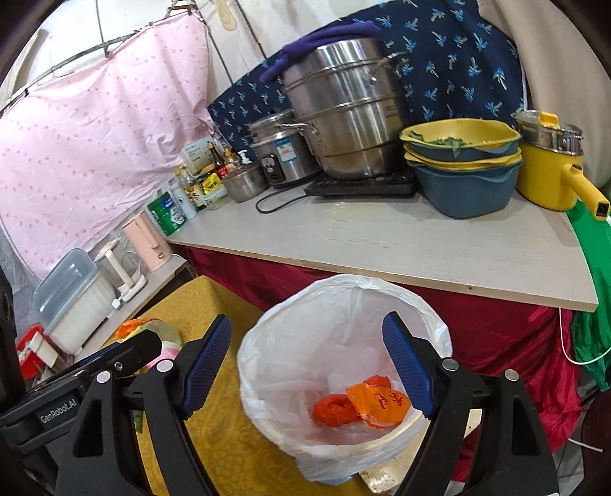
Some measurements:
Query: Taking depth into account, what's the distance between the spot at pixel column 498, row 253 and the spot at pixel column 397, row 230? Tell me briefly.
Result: I'd say 7.1 inches.
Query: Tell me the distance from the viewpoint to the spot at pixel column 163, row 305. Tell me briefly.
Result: It's 21.1 inches away.
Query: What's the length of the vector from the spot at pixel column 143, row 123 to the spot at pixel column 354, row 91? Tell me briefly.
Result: The distance is about 43.0 inches.
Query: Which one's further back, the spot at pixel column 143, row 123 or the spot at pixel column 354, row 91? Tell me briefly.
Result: The spot at pixel column 143, row 123, it's more distant.
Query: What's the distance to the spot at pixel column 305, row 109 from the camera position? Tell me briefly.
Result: It's roughly 17.4 inches from the lens.
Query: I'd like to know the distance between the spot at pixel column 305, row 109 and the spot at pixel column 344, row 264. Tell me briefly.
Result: roughly 13.5 inches
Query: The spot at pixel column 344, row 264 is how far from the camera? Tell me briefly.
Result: Its depth is about 14.5 inches.
